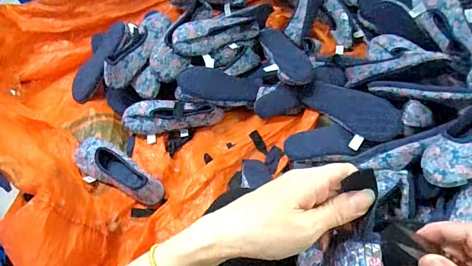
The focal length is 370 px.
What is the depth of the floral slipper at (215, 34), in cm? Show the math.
Edge pixels: (171, 42), (260, 28)
True span parallel to the image plane ≈ 24.0 cm
Span in the image = √((260 − 171)² + (42 − 28)²) = 90 px
Distance = focal length × true span / span in the image = 370 × 24.0 / 90 = 98.7 cm
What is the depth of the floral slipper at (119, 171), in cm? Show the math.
Edge pixels: (76, 148), (164, 194)
True span parallel to the image plane ≈ 23.9 cm
Span in the image = √((164 − 76)² + (194 − 148)²) = 99 px
Distance = focal length × true span / span in the image = 370 × 23.9 / 99 = 89.3 cm
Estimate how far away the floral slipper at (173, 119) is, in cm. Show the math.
Edge pixels: (121, 119), (221, 119)
True span parallel to the image plane ≈ 26.4 cm
Span in the image = 221 − 121 = 100 px
Distance = focal length × true span / span in the image = 370 × 26.4 / 100 = 97.7 cm
